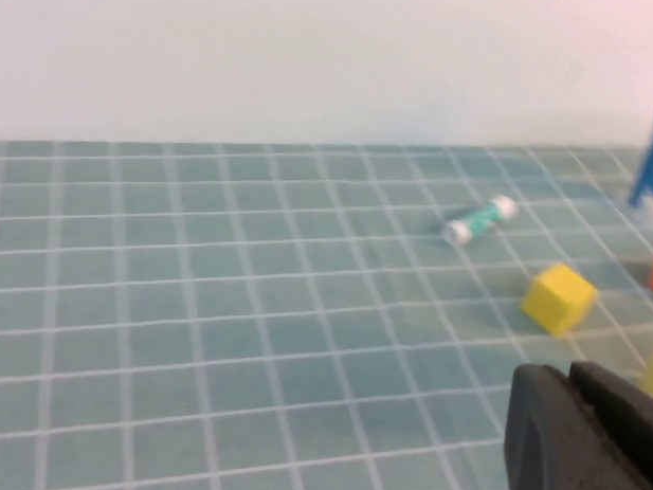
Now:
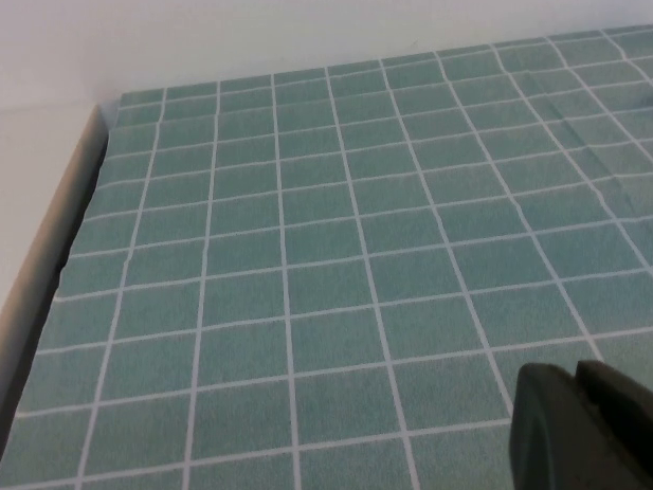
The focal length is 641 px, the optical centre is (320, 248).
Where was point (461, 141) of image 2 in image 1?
[284, 248]
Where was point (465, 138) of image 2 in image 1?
[287, 245]
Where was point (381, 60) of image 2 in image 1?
[221, 145]
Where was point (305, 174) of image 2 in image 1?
[143, 267]
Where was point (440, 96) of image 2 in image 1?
[269, 196]
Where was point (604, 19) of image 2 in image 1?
[407, 139]
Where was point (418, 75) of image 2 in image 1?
[251, 168]
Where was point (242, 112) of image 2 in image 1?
[80, 184]
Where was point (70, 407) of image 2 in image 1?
out of view
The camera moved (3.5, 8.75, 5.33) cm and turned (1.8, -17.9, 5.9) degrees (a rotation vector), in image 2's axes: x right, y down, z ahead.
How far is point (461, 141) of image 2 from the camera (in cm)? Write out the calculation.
Match in image 1: (284, 248)
Lens distortion: small
Corrected for the turn = (284, 248) rotated by (-1.8, 17.9, -5.9) degrees = (489, 262)
Parallax in y = 262 - 141 = 121 px
Pixels from centre = 262 - 248 = 14 px
Depth = (focal length * move down - pixels from centre * move ahead) / parallax = (641 * 8.75 - 14 * 5.33) / 121 = (5608.75 - 74.62) / 121 = 5534.13 / 121 = 45.7 cm
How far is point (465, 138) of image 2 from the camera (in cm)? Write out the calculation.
Match in image 1: (287, 245)
Lens distortion: small
Corrected for the turn = (287, 245) rotated by (-1.8, 17.9, -5.9) degrees = (492, 258)
Parallax in y = 258 - 138 = 120 px
Pixels from centre = 258 - 248 = 10 px
Depth = (focal length * move down - pixels from centre * move ahead) / parallax = (641 * 8.75 - 10 * 5.33) / 120 = (5608.75 - 53.3) / 120 = 5555.45 / 120 = 46.3 cm
